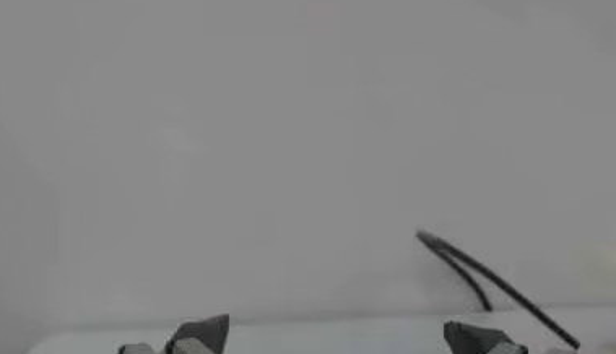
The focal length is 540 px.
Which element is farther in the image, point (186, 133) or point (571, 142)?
point (571, 142)

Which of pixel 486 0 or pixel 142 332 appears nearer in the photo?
pixel 486 0

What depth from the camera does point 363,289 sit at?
0.537 metres

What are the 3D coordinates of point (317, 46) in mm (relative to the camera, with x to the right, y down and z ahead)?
(8, -113, 470)

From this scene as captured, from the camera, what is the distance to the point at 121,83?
45.8cm

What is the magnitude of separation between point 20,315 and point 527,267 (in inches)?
19.79

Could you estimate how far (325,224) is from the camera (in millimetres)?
513

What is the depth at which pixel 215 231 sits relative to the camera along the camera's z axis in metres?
0.502

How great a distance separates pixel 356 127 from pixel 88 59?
23.7 cm

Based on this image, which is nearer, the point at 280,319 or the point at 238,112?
the point at 238,112

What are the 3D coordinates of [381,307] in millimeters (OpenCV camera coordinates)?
(75, 135, 544)

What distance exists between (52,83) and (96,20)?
6.5 cm

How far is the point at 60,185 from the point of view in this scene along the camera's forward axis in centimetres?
47.3

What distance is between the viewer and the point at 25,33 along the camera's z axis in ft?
1.436

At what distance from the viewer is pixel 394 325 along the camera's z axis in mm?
533

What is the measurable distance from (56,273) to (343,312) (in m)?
0.279

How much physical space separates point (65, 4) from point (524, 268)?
49.6 centimetres

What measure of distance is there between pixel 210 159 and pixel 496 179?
0.274 meters

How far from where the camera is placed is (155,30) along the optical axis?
451mm

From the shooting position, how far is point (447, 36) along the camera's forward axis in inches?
18.82

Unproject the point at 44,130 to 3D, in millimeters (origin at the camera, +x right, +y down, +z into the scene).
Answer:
(-226, -39, 459)
